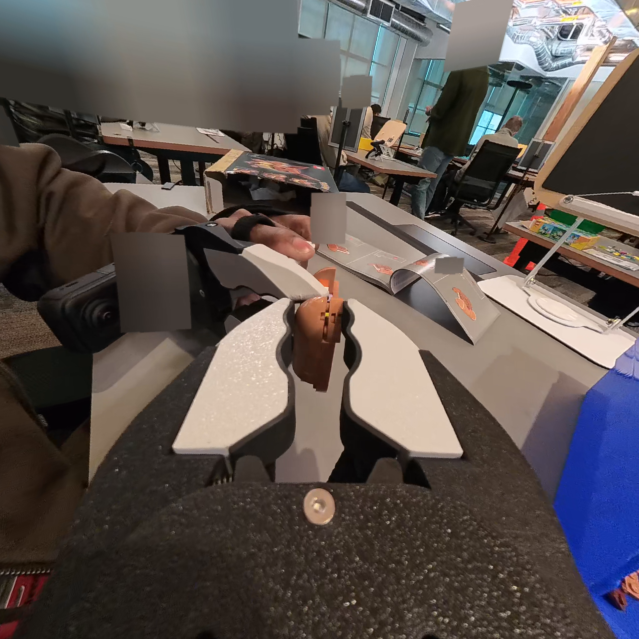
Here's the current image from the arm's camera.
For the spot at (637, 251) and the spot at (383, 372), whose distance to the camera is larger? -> spot at (637, 251)
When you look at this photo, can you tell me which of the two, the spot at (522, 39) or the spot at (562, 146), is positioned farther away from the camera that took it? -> spot at (522, 39)
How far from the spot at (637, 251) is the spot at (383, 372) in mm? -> 2357
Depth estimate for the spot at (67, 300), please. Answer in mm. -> 160
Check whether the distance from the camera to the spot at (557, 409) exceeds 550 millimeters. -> no
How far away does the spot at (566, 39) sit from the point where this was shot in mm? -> 4560
